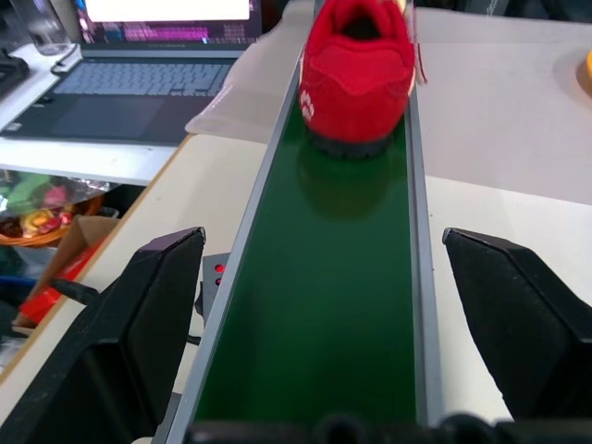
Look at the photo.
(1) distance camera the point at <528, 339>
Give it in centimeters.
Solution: Close to 7.0 cm.
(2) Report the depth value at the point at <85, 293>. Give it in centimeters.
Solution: Maybe 22.5 cm.
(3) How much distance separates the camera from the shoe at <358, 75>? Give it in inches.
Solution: That's 5.3 in.
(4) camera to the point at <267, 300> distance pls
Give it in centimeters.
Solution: That's 13.0 cm.
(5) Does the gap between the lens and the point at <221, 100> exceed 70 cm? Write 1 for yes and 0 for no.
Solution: 0
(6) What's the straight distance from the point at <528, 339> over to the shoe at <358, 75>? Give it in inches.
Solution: 4.1 in
